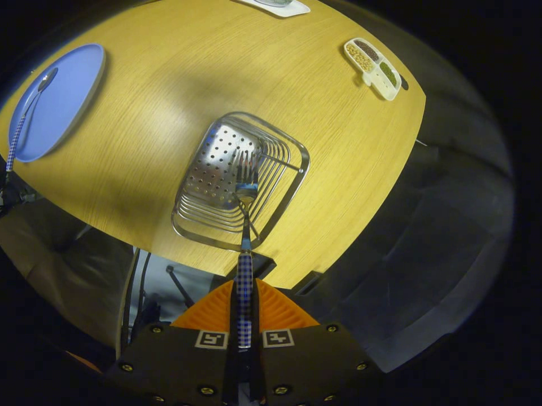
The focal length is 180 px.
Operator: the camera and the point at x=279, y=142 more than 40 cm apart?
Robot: No
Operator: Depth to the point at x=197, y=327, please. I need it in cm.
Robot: 7 cm
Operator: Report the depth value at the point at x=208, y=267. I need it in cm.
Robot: 26 cm
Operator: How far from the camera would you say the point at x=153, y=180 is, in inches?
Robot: 7 in
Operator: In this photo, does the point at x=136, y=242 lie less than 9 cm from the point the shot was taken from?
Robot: No
